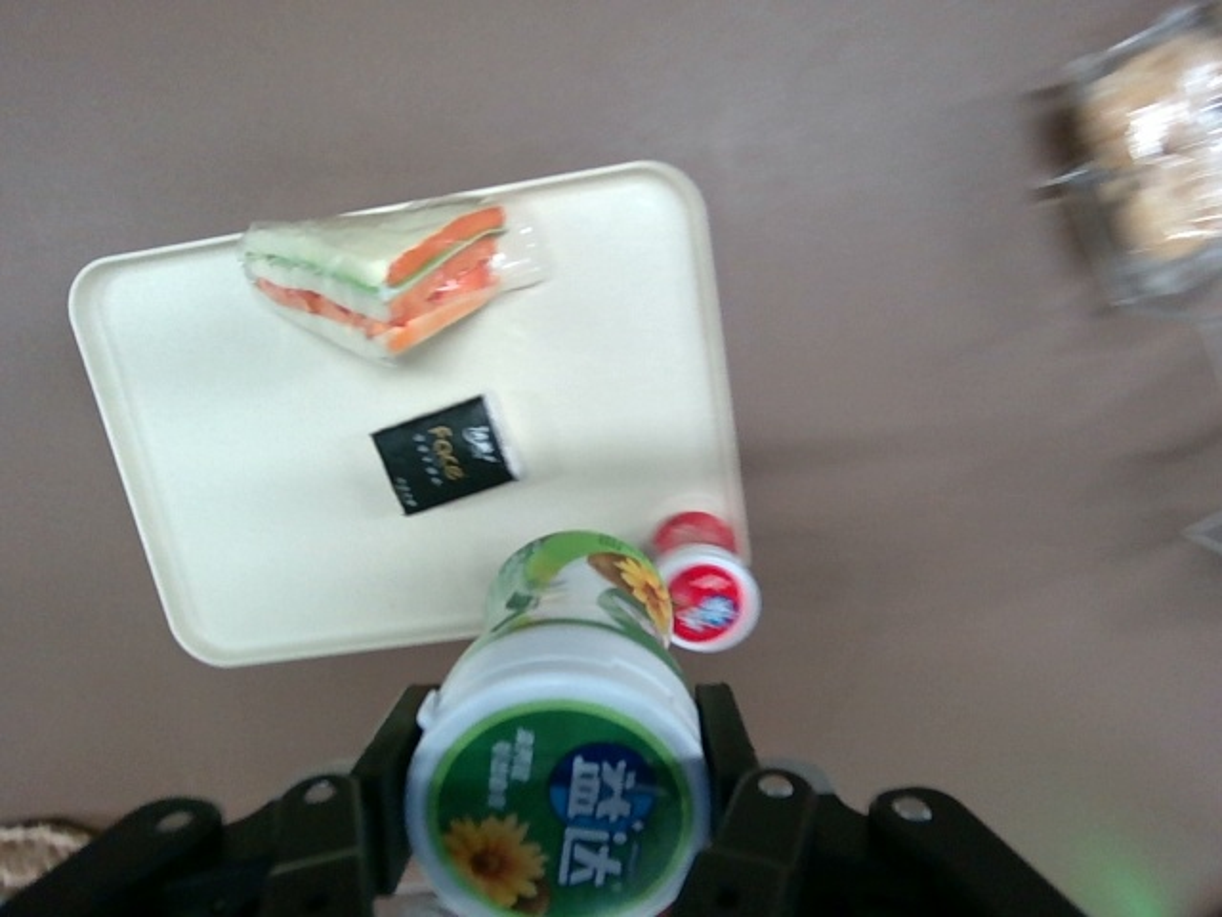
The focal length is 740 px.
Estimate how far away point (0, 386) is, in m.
0.461
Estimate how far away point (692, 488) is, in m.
0.453
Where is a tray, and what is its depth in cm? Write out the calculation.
Pixel: (287, 553)
Endpoints: (122, 477), (724, 368)
Span in the image = √((724 - 122)² + (477 - 368)²) = 612 px
Real span ≈ 38.7 cm
Depth = focal length · real span / span in the image = 740 · 38.7 / 612 = 46.8 cm
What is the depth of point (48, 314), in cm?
44.9
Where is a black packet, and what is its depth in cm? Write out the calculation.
Pixel: (443, 457)
Endpoints: (388, 475), (501, 436)
Span in the image = √((501 - 388)² + (475 - 436)²) = 120 px
Real span ≈ 7.2 cm
Depth = focal length · real span / span in the image = 740 · 7.2 / 120 = 44.4 cm
